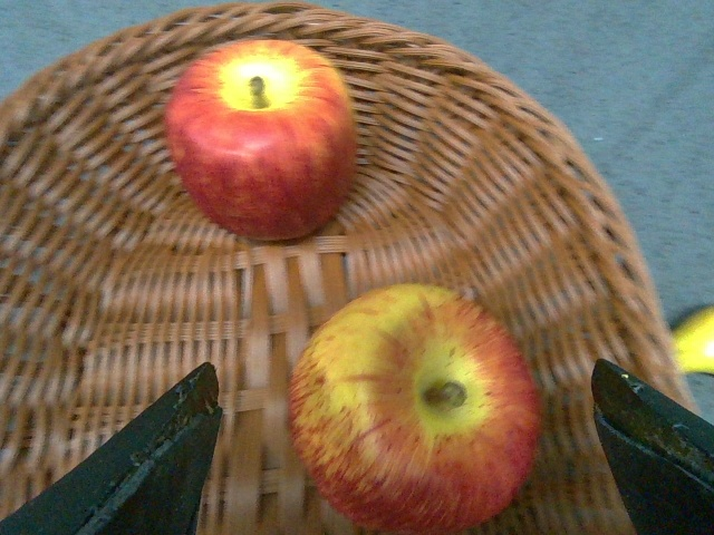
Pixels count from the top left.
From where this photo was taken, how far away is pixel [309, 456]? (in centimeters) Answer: ~11.2 centimeters
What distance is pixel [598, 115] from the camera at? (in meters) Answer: ~0.276 meters
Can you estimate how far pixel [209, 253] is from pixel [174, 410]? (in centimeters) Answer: ~12.5 centimeters
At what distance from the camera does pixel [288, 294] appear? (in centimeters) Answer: ~19.1 centimeters
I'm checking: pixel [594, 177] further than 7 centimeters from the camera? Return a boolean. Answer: true
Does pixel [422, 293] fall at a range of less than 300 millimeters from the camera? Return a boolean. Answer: true
